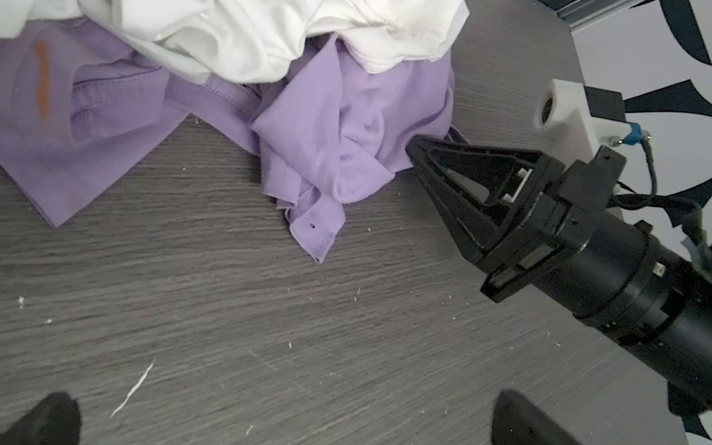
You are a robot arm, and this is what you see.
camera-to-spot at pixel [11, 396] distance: 142 millimeters
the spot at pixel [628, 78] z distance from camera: 712 millimeters
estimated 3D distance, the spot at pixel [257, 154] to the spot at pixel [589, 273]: 189 millimeters
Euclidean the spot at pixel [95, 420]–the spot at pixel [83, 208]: 80 millimeters
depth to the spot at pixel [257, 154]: 233 millimeters
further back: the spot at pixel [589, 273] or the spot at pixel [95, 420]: The spot at pixel [589, 273]
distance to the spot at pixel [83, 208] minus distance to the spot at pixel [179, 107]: -31 millimeters
